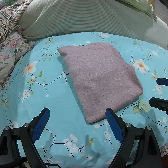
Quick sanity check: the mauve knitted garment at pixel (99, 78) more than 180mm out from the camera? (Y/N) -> Y
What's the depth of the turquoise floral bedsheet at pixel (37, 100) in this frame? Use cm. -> 24.6cm
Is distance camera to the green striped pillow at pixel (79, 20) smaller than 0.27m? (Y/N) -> N
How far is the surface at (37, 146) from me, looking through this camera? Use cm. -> 15.4cm
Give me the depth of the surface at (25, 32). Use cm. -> 37.8cm
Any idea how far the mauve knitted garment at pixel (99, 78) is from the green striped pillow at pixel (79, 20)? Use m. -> 0.412m
